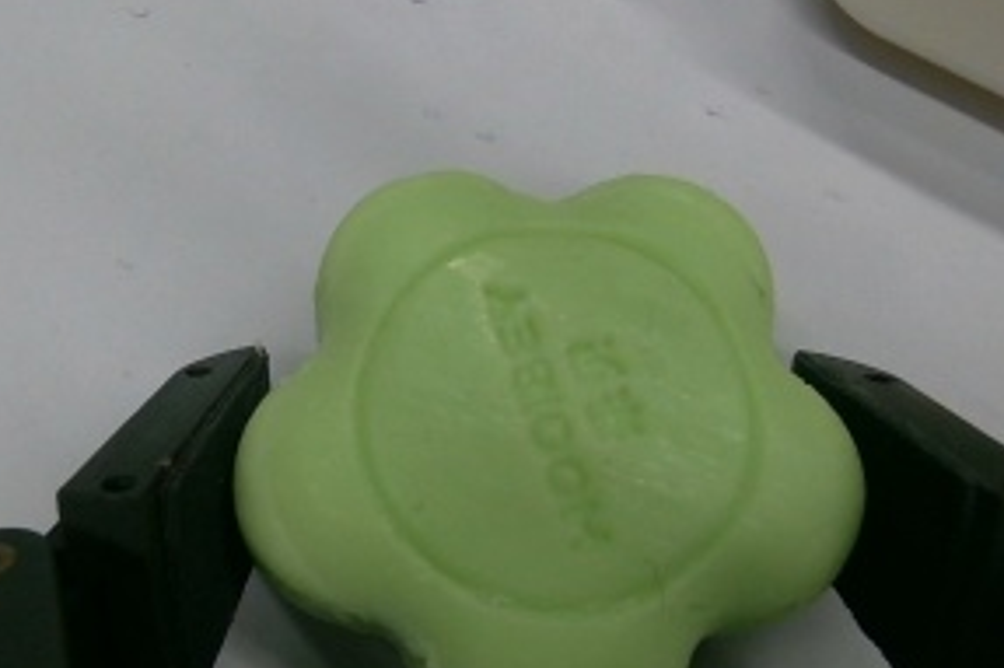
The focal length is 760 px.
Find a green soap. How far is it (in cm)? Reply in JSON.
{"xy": [550, 477], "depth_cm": 7.1}
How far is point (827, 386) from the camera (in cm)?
8.5
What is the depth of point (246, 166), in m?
0.120
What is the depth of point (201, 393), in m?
0.080
